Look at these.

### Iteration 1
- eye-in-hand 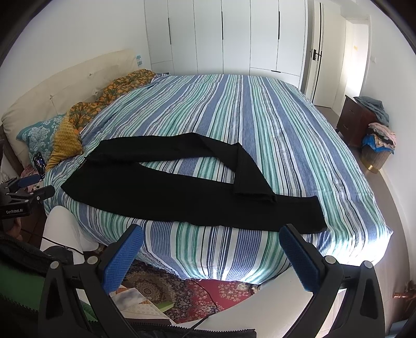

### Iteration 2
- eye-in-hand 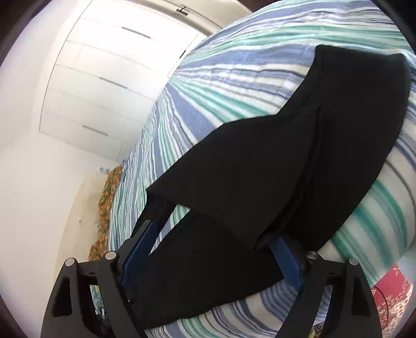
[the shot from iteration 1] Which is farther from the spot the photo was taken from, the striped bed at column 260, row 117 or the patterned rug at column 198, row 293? The striped bed
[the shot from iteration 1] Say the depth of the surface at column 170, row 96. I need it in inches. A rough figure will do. 43 in
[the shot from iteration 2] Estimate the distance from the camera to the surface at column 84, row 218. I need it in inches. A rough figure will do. 43 in
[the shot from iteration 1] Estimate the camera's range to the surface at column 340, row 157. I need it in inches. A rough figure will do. 22 in
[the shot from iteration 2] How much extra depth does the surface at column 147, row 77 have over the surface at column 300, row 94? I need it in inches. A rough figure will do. 66 in
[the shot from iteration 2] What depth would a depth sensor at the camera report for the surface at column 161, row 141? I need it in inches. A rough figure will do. 23 in
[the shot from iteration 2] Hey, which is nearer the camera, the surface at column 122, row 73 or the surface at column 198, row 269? The surface at column 198, row 269
